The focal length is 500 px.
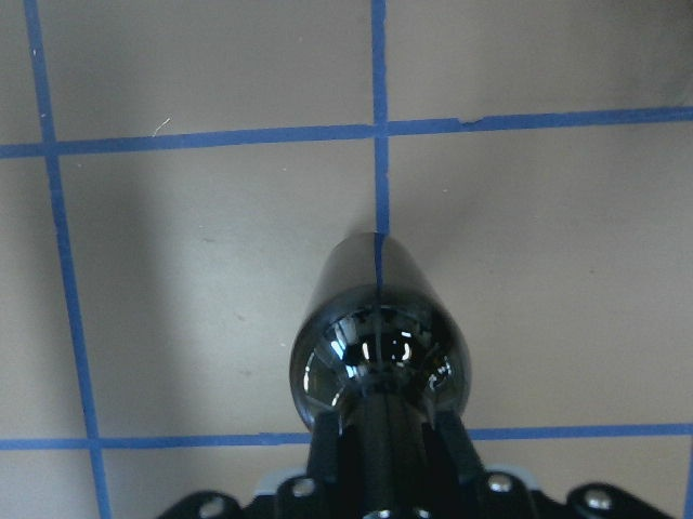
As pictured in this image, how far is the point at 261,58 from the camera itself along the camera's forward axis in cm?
34.4

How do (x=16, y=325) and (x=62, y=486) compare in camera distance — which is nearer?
(x=16, y=325)

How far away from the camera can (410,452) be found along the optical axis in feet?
0.44

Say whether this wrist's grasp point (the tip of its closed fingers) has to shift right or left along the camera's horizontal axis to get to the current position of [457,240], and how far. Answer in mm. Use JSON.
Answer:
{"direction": "right", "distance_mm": 65}

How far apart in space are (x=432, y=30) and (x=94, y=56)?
0.770 ft

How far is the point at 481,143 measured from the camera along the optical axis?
1.146 ft

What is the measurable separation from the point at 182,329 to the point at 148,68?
192 mm

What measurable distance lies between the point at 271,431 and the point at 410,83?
0.939ft

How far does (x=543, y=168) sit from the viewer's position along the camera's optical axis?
0.35 meters

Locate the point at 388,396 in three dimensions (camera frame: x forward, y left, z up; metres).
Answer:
(0.160, -0.011, -0.045)

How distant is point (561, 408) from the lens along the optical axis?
38.7 cm

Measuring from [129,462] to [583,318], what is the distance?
379 mm

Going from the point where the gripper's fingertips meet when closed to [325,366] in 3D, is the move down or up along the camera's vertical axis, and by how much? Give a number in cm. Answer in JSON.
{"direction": "up", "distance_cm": 2.0}

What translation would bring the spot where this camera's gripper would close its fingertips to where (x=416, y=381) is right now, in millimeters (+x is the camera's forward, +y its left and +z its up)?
(12, -11, 17)

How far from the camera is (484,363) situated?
382mm

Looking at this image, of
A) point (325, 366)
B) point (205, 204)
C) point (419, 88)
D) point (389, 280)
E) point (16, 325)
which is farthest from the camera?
point (16, 325)

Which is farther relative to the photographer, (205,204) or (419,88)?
(205,204)

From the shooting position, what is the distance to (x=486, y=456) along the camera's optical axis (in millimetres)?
398

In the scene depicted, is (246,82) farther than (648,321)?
No

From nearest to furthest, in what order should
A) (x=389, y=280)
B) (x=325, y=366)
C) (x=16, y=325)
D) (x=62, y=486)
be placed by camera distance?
(x=325, y=366)
(x=389, y=280)
(x=16, y=325)
(x=62, y=486)

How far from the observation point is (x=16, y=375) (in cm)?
40.1

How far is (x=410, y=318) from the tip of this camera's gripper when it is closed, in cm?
4.7

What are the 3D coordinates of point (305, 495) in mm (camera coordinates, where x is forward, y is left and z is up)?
(110, 10, -53)

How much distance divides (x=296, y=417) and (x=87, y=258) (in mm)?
202

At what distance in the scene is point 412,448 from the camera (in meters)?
0.14

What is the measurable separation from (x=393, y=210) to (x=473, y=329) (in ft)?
0.36

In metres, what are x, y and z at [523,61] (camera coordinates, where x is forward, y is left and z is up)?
(0.337, -0.115, 0.132)
